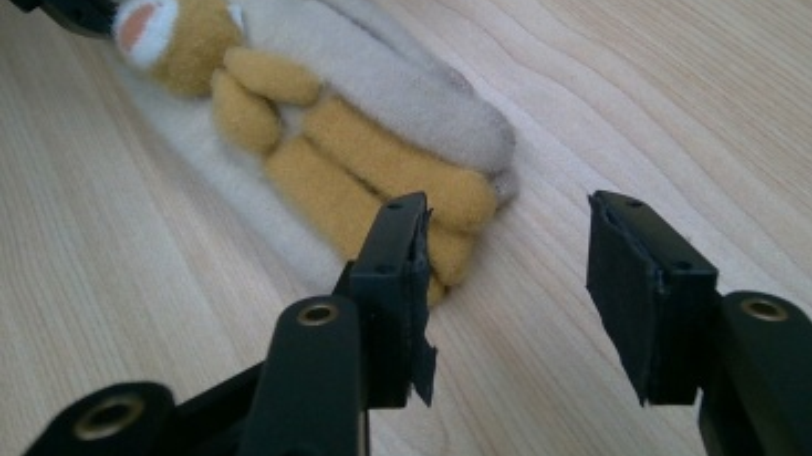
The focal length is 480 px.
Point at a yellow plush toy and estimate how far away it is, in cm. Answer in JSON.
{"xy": [344, 164], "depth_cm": 15.7}
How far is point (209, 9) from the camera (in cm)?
15.0
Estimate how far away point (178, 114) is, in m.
0.17
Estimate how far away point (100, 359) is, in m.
0.16
